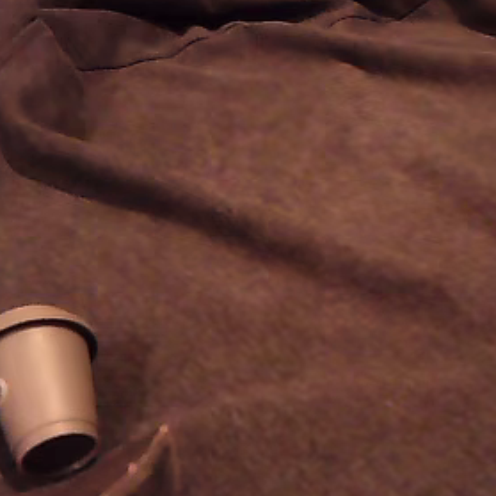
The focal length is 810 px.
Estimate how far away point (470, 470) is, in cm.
23.2
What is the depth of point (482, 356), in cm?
27.1
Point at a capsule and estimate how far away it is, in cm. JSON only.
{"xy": [40, 388], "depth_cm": 21.9}
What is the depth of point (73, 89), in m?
0.395
